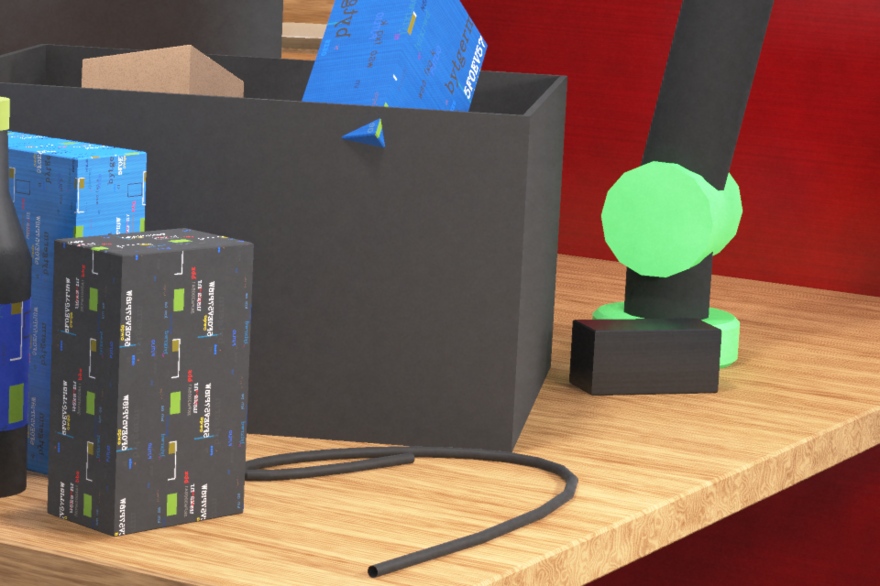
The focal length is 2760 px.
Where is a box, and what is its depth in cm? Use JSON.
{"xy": [148, 379], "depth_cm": 153.4}
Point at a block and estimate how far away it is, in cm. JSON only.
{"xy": [644, 356], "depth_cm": 198.6}
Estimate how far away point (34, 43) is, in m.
2.424
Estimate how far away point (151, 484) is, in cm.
154.8
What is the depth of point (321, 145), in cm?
176.8
